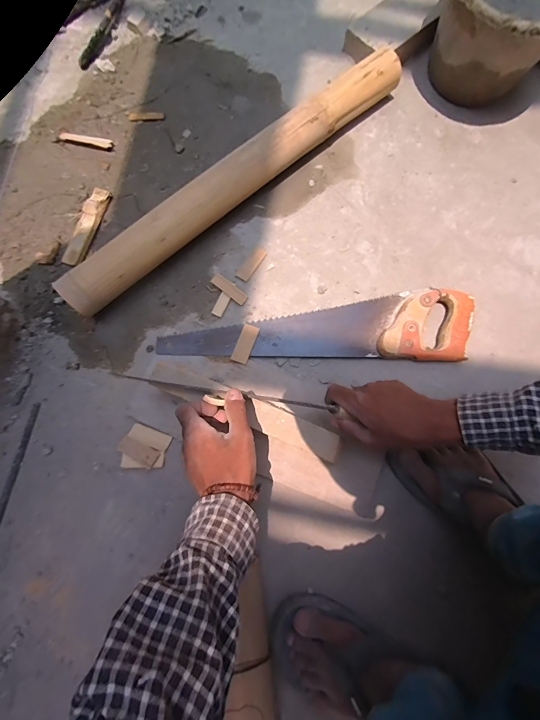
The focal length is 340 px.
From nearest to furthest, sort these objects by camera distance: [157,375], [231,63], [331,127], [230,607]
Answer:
[230,607], [157,375], [331,127], [231,63]

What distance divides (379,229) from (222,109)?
37.0 cm

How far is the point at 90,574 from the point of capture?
1.547 ft

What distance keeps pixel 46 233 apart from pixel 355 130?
57.6 cm

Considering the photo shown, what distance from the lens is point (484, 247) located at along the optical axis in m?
0.571

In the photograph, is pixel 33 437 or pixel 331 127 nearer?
pixel 33 437

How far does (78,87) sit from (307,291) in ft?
1.884

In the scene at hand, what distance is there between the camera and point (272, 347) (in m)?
0.527

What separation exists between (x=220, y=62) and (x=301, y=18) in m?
0.190

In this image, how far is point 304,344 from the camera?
0.532 meters

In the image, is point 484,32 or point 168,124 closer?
point 484,32

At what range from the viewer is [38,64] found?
0.631 m

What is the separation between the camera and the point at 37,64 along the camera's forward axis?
0.632 meters

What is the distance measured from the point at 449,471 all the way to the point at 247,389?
307 millimetres

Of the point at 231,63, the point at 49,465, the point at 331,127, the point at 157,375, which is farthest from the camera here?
the point at 231,63

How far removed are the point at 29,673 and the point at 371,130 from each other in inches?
39.06

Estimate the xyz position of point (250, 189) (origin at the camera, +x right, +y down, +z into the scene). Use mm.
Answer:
(-33, -281, 554)

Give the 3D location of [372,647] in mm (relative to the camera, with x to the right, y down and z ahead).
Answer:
(131, 366, 429)

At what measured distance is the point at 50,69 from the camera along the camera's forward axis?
0.628m

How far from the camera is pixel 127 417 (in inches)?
20.08

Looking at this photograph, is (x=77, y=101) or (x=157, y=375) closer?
(x=157, y=375)

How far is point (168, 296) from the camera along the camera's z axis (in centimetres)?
56.3

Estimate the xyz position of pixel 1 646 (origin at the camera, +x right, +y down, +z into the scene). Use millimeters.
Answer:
(-365, 390, 458)
